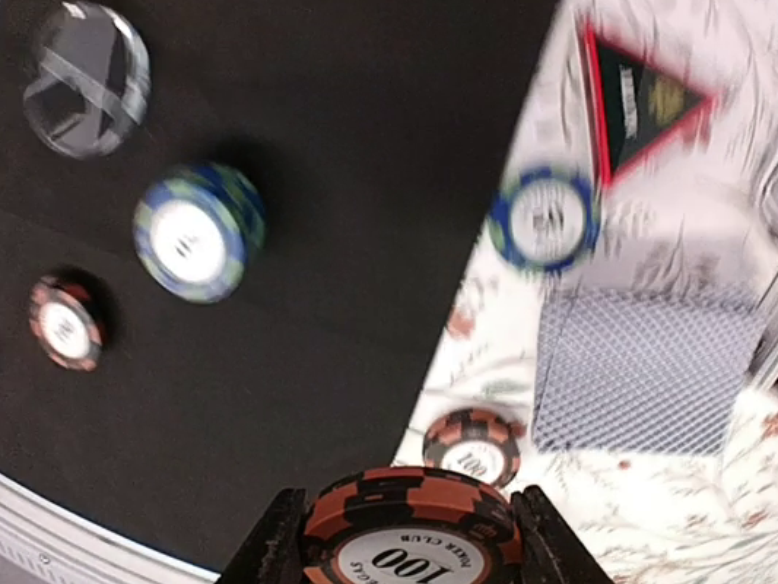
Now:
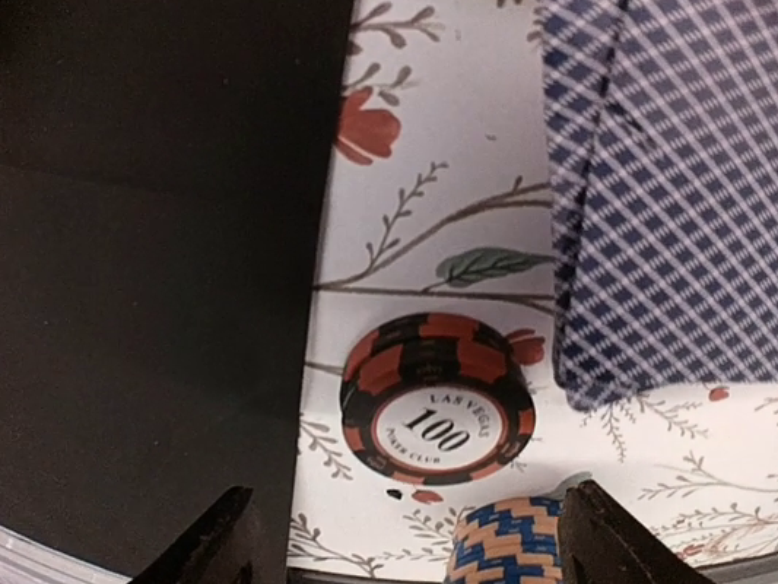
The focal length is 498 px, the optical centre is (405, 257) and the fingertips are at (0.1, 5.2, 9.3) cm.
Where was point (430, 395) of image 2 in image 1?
[471, 446]
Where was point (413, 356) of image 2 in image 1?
[467, 428]
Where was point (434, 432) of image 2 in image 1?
[470, 466]
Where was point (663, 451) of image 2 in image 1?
[592, 497]
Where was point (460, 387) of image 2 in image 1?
[486, 443]
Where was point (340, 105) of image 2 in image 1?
[450, 312]
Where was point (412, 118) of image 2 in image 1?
[481, 322]
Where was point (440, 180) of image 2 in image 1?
[488, 350]
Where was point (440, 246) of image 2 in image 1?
[484, 378]
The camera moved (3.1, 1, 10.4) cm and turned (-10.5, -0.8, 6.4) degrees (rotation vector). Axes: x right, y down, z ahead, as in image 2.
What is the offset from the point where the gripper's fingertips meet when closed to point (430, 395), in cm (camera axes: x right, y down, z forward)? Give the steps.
In image 1: (471, 446)
Lens distortion: too large to triangulate
Depth ≈ 9.1 cm
Right of the camera = (x - centre x) · depth / focal length = (430 - 405) · 9.1 / 498 = 0.5 cm
Down from the camera = (y - centre y) · depth / focal length = (395 - 257) · 9.1 / 498 = 2.5 cm
Offset = (right, down, depth) - fingertips = (0.5, 2.5, 9.1) - (0.1, 5.2, 9.3) = (0.4, -2.7, -0.2) cm
Between the fingers? no
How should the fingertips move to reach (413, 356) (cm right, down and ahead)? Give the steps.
In image 1: (467, 428)
Lens distortion: too large to triangulate
Depth ≈ 9.0 cm
Right of the camera = (x - centre x) · depth / focal length = (413 - 405) · 9.0 / 498 = 0.1 cm
Down from the camera = (y - centre y) · depth / focal length = (356 - 257) · 9.0 / 498 = 1.8 cm
Offset = (right, down, depth) - fingertips = (0.1, 1.8, 9.0) - (0.1, 5.2, 9.3) = (0.0, -3.4, -0.3) cm
Between the fingers? no
